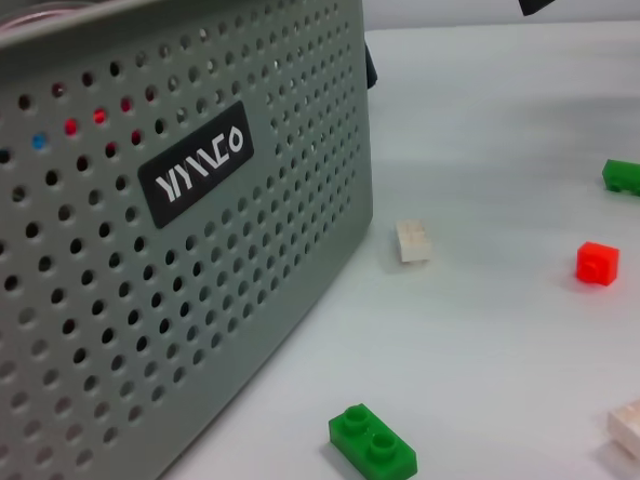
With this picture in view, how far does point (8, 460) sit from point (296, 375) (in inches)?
5.13

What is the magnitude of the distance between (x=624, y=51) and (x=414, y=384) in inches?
20.83

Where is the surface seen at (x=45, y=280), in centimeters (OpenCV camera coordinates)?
(-7.3, 1.1, 17.7)

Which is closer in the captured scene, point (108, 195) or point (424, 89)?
point (108, 195)

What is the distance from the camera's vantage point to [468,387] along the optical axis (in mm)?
265

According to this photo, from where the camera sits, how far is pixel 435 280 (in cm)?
33.7

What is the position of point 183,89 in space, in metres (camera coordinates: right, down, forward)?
(-0.044, -0.048, 0.211)

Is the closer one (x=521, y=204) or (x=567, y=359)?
(x=567, y=359)

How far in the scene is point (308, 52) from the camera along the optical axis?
0.920ft

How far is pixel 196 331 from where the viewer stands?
9.20 inches

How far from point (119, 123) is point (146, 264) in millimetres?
45

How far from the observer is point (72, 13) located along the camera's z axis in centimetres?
16.6

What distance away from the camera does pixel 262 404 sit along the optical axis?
27.1cm

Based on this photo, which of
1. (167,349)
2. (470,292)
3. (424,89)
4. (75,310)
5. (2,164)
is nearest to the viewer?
(2,164)

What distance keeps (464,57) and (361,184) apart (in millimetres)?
423

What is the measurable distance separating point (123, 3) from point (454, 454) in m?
0.181

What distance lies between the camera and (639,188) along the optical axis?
1.261 feet

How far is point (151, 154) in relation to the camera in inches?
7.95

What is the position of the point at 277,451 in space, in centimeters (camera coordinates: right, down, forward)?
(-1.6, 7.9, 24.7)

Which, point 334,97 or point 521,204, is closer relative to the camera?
point 334,97

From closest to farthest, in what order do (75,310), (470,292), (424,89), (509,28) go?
(75,310) < (470,292) < (424,89) < (509,28)

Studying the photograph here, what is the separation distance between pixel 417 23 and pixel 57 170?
31.97 inches

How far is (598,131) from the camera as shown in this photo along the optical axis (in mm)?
484
